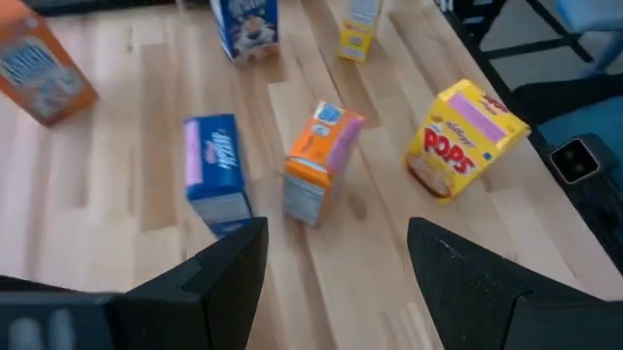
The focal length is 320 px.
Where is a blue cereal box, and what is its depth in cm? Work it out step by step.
Location: (217, 195)
Endpoints: (186, 181), (243, 171)
Span in pixels = √((243 - 186)² + (181 - 171)²) = 58 px
Actual span ≈ 4.2 cm
Depth = focal length × actual span / span in pixels = 320 × 4.2 / 58 = 23.2 cm
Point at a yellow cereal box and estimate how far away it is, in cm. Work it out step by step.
Location: (357, 25)
Endpoints: (342, 25), (374, 32)
Span in pixels = √((374 - 342)² + (32 - 25)²) = 33 px
Actual span ≈ 4.4 cm
Depth = focal length × actual span / span in pixels = 320 × 4.4 / 33 = 42.7 cm
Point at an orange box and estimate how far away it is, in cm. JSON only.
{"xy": [44, 83], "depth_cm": 35.3}
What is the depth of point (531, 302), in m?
0.055
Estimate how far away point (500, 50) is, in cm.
171.3
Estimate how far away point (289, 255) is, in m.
0.330
